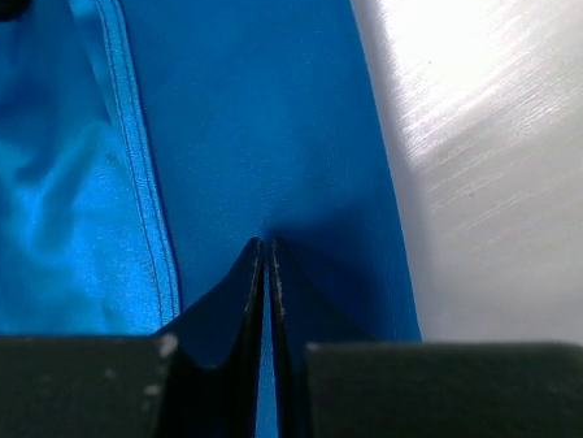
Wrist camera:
Kindly provide the distance between pixel x=555, y=219 and the blue cloth at x=233, y=72.
A) 9.1 cm B) 4.2 cm

A

Can you see whether pixel x=209, y=312 or the blue cloth at x=233, y=72 is farther from the camera?
A) the blue cloth at x=233, y=72 B) pixel x=209, y=312

A

What distance separates pixel x=288, y=26 from the camera?
A) 21.9 cm B) 13.3 cm

B

Pixel x=491, y=320 further away than pixel x=101, y=96?
A) No B) Yes

A

Report the point-to-point distance between pixel x=195, y=53 and pixel x=288, y=26.
A) 1.4 cm B) 4.7 cm C) 3.1 cm D) 2.1 cm

C

Roughly how far is pixel x=504, y=156 from pixel x=209, y=312 in the actual scene?
A) 7.6 cm B) 15.3 cm

A

